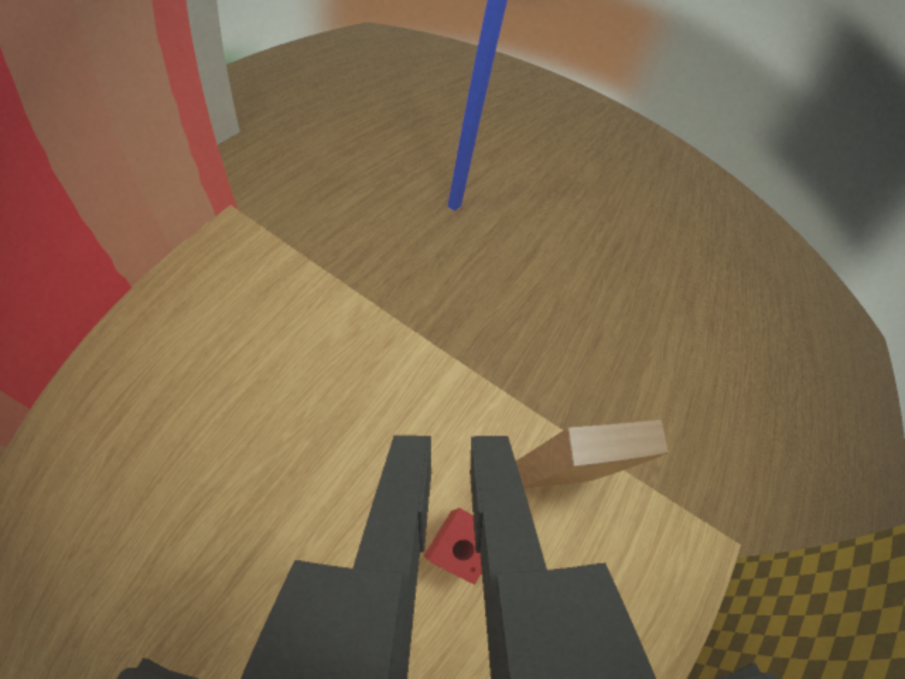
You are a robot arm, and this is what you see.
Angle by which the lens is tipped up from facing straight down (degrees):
31
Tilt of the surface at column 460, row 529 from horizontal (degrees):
0
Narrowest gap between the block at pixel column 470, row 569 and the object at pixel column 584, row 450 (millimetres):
61
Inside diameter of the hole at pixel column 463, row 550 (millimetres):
22
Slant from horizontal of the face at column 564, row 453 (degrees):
89
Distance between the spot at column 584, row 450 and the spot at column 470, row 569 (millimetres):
161
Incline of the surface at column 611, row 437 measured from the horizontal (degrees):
0
